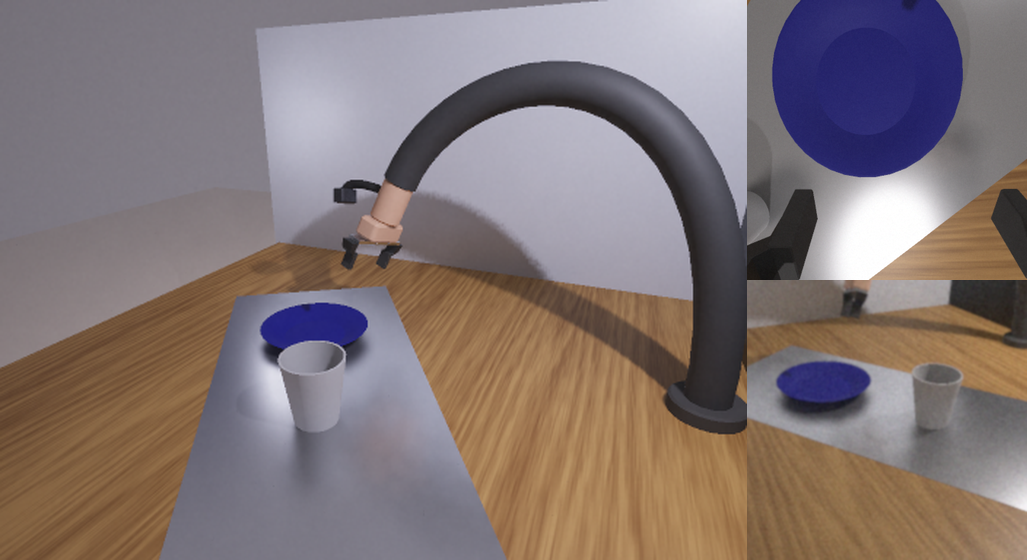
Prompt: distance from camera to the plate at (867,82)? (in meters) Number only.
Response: 0.217

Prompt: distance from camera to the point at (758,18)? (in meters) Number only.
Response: 0.234

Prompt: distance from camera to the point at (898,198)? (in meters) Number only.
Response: 0.236

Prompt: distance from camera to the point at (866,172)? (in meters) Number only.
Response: 0.215

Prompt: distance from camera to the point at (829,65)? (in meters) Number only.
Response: 0.222

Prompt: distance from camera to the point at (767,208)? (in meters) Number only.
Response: 0.276

